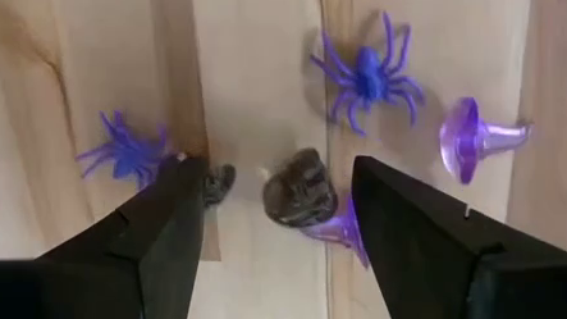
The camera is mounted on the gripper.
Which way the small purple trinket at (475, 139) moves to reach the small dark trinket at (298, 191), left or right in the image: left.
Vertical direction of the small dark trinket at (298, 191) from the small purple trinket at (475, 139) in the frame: down
